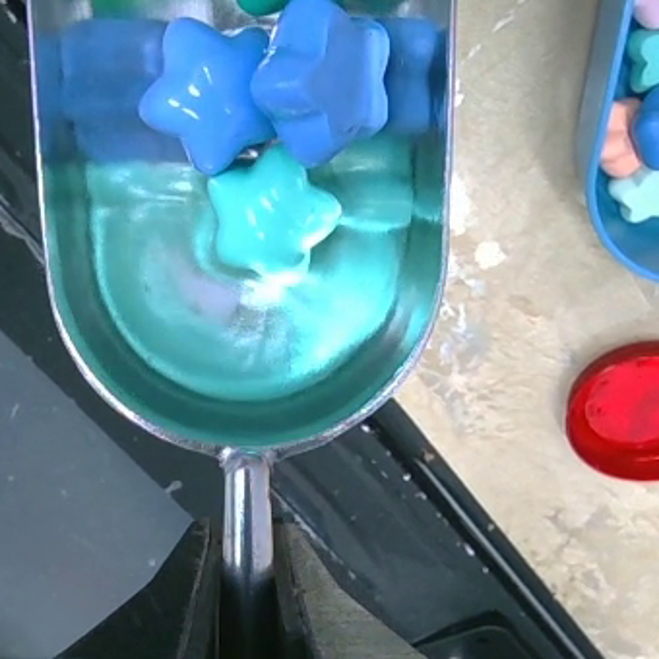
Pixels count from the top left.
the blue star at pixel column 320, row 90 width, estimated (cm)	2
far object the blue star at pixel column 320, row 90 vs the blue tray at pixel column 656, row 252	blue tray
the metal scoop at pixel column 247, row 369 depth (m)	0.12
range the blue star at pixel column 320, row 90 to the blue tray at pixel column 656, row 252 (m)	0.19
